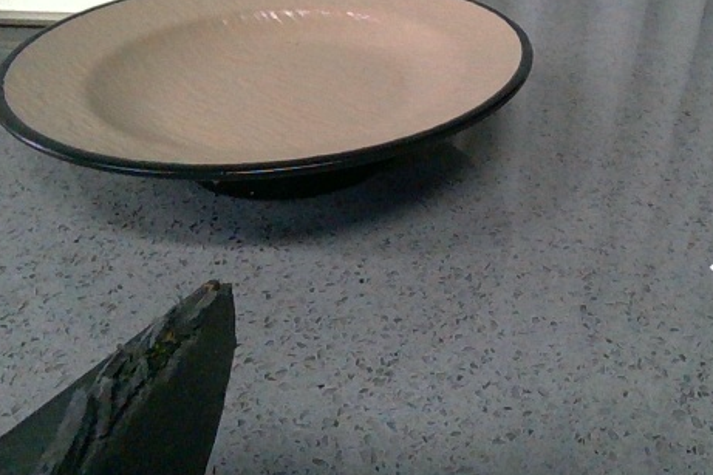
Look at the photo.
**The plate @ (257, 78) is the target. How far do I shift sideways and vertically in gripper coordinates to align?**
9.3 centimeters to the left, then 5.1 centimeters down

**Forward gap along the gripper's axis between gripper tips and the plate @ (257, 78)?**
22.0 centimeters

